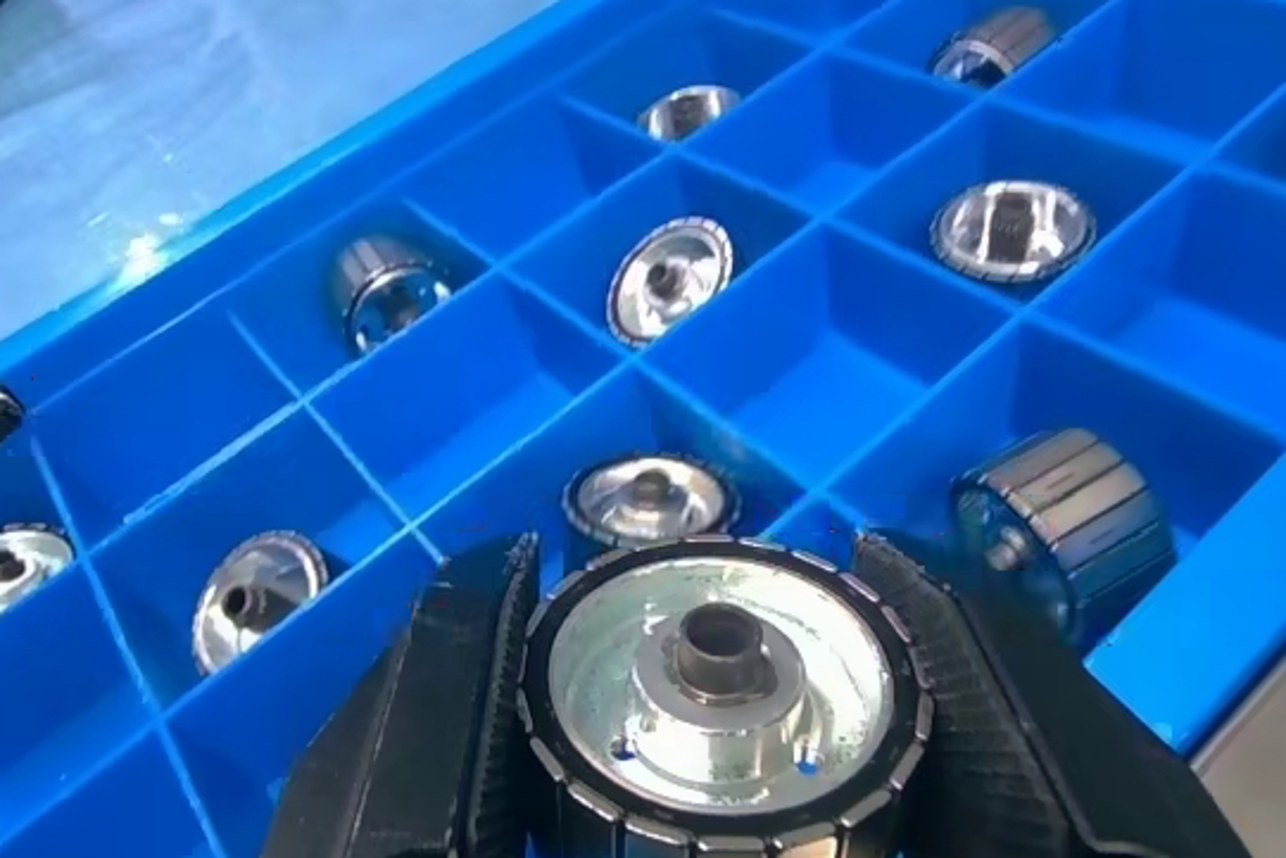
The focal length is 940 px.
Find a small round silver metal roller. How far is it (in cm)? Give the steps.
Position in the image: (272, 573)
Endpoints: (193, 637), (310, 544)
Size in pixels = √((310 − 193)² + (637 − 544)²) = 149 px
Real size ≈ 2.8 cm
Distance = focal length × real size ÷ size in pixels = 940 × 2.8 ÷ 149 = 17.7 cm
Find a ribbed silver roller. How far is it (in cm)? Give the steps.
Position in the image: (726, 711)
Endpoints: (523, 723), (898, 798)
Size in pixels = √((898 − 523)² + (798 − 723)²) = 382 px
Real size ≈ 3.0 cm
Distance = focal length × real size ÷ size in pixels = 940 × 3.0 ÷ 382 = 7.4 cm
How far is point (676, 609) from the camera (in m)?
0.09
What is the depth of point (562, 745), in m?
0.07
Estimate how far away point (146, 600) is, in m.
0.20
